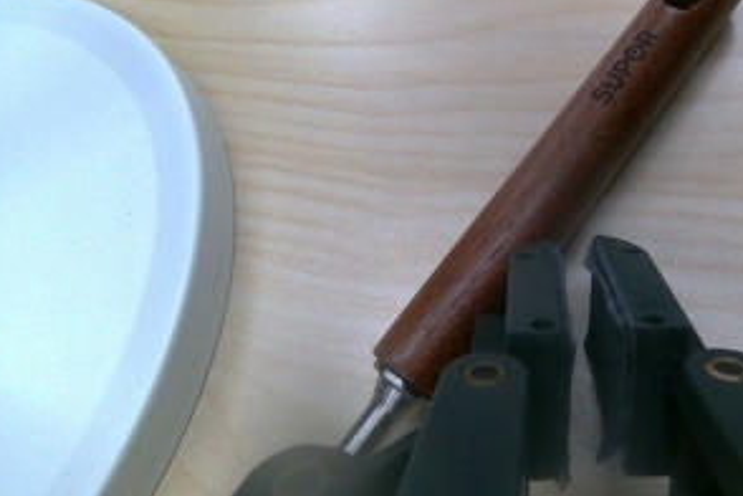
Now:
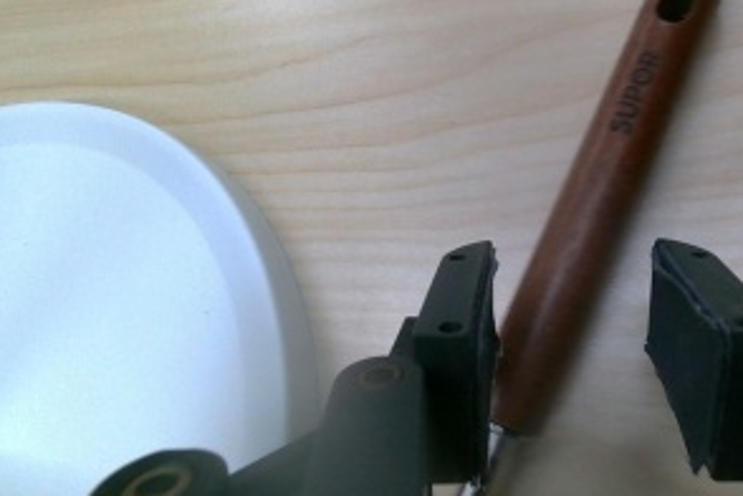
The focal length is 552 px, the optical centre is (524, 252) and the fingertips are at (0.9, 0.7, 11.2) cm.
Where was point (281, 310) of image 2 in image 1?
[205, 221]
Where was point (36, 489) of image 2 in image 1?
out of view
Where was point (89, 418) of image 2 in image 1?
out of view
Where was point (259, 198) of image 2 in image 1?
[221, 118]
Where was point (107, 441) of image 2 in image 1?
out of view
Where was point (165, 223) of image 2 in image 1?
[118, 118]
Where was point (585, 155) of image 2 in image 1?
[560, 120]
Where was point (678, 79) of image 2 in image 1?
[674, 66]
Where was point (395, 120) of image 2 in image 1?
[379, 68]
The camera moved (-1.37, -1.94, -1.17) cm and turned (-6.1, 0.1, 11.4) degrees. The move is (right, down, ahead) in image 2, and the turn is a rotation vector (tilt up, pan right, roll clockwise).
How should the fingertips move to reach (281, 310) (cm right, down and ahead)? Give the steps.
Same point in image 1: (205, 221)
Lens distortion: small
Corrected for the turn = (205, 221) rotated by (6.1, -0.1, -11.4) degrees = (196, 226)
Parallax in x = 196 - 281 = -85 px
Pixels from centre = 196 - 524 = -328 px
Depth = (focal length * move right - pixels from centre * move ahead) / parallax = (552 * (-1.37) - (-328) * (-1.17)) / (-85) = (-756.24 - 383.76) / (-85) = -1140 / (-85) = 13.4 cm
Right of the camera = (x - centre x) * depth / focal length = (281 - 524) * 13.4 / 552 = -5.9 cm
Down from the camera = (y - centre y) * depth / focal length = (310 - 252) * 13.4 / 552 = 1.4 cm
From the fingertips = (right, down, depth) - fingertips = (-5.9, 1.4, 13.4) - (0.9, 0.7, 11.2) = (-6.8, 0.7, 2.2) cm
Would closing now pinch that exact spot? no
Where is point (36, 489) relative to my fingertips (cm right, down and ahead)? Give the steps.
Same point in image 1: out of view, so can't triangulate
Depth by eye: about 12.9 cm
Right of the camera = (x - centre x) * depth / focal length = (36 - 524) * 12.9 / 552 = -11.4 cm
Down from the camera = (y - centre y) * depth / focal length = (489 - 252) * 12.9 / 552 = 5.5 cm
From the fingertips = (right, down, depth) - fingertips = (-11.4, 5.5, 12.9) - (0.9, 0.7, 11.2) = (-12.3, 4.8, 1.7) cm
Would closing now pinch that exact spot? no
